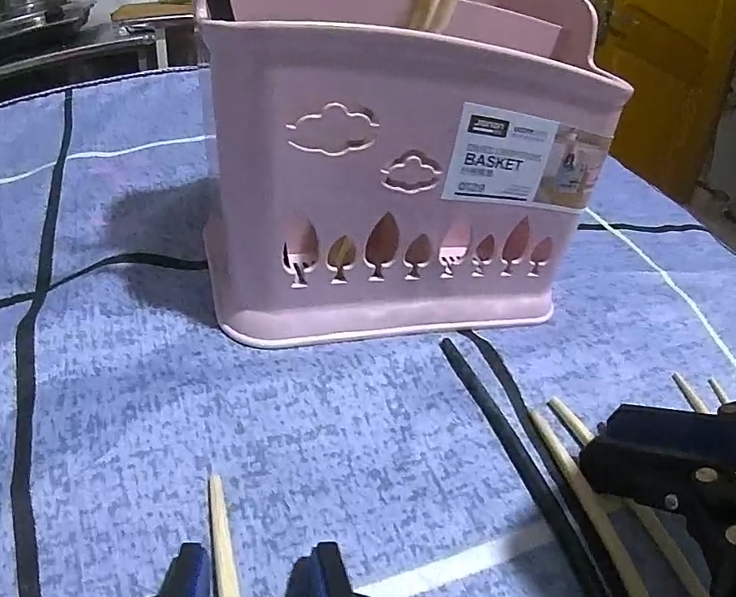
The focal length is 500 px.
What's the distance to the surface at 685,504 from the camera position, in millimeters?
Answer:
116 millimeters
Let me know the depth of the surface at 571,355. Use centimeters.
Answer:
19.7 centimeters
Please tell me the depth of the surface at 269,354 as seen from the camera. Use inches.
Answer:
6.5 inches
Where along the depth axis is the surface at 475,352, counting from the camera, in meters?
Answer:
0.185 meters
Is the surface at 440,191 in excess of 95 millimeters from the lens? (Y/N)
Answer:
Y
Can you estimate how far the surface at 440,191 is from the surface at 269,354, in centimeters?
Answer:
7.9 centimeters
